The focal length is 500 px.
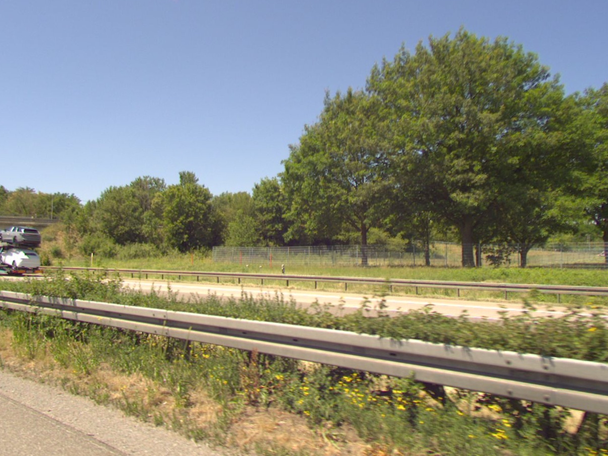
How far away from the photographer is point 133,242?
246 feet

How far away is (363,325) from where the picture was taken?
1158 centimetres

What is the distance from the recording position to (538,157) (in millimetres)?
41097

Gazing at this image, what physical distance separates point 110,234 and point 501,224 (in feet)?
184

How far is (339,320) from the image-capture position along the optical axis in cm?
1244

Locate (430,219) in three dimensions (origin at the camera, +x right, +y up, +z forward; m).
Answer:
(12.86, 0.75, 52.35)

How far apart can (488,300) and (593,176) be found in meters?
22.4

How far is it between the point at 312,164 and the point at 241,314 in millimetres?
30578

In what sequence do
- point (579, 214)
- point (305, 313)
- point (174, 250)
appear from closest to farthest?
point (305, 313), point (579, 214), point (174, 250)

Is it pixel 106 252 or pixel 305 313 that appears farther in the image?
pixel 106 252

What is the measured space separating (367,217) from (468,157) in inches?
362

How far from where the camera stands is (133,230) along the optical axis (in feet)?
242

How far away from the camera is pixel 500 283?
25457 millimetres

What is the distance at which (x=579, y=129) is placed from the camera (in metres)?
37.5

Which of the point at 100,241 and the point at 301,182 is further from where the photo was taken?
the point at 100,241

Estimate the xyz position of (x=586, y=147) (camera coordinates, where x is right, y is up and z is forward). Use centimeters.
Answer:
(2099, 581, 3900)

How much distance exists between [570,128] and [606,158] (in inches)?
180

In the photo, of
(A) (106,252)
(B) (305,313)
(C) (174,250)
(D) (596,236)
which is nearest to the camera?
(B) (305,313)

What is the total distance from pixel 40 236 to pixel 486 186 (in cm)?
3303

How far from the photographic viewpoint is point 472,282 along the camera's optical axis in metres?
26.4

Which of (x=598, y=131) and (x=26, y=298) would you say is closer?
(x=26, y=298)

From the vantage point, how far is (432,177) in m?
34.5

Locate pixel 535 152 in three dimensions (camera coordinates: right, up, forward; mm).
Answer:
(16429, 5226, 36917)
